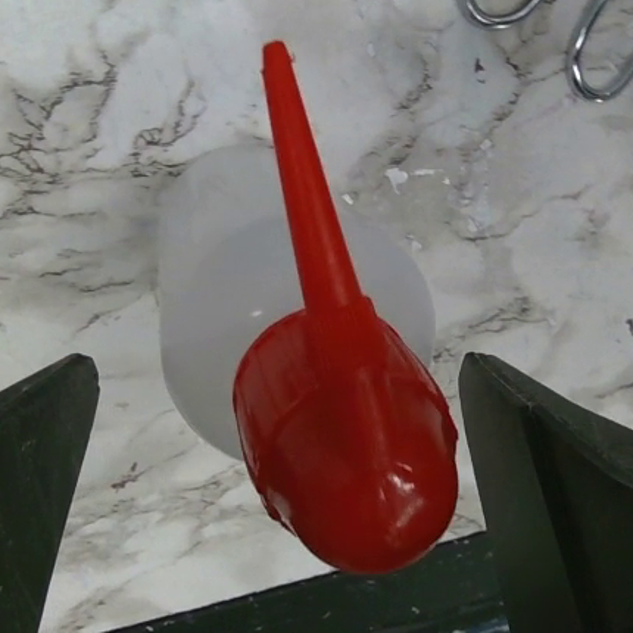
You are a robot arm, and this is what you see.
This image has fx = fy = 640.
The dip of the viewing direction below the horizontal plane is 63°.
